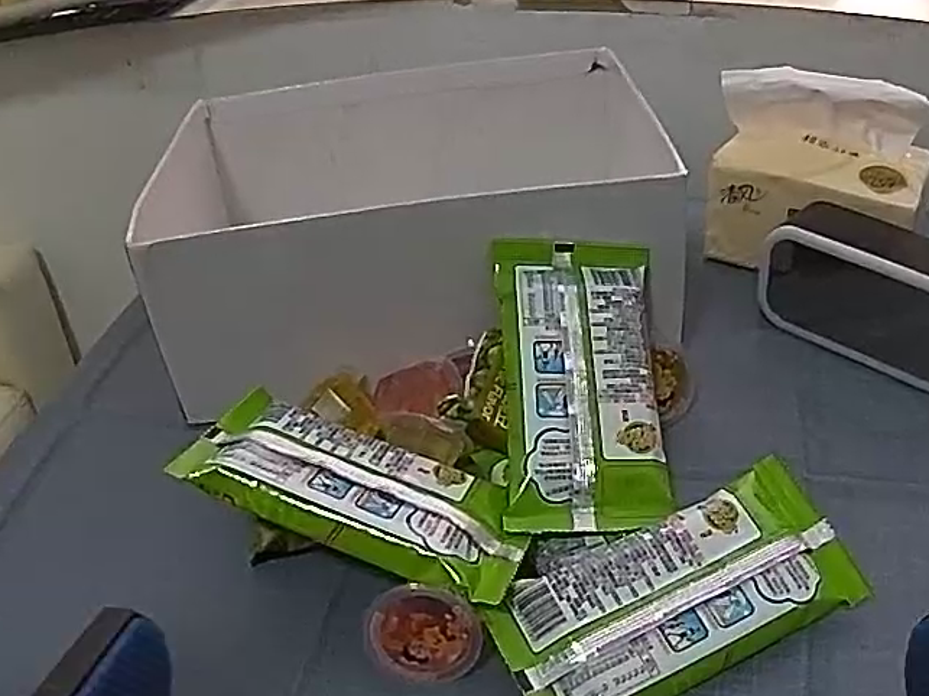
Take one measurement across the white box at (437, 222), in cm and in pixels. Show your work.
Physical span ≈ 28.2 cm
Edge pixels: (133, 272), (687, 181)
Apparent span = sqrt((687 - 133)^2 + (272 - 181)^2) = 561 px
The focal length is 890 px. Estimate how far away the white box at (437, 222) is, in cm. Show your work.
Depth = focal length * physical span / apparent span = 890 * 28.2 / 561 = 44.7 cm
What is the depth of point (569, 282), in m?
0.433
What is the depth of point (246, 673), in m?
0.353
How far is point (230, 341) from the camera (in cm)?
45.2
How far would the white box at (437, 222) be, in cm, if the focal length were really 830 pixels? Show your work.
Depth = focal length * physical span / apparent span = 830 * 28.2 / 561 = 41.7 cm
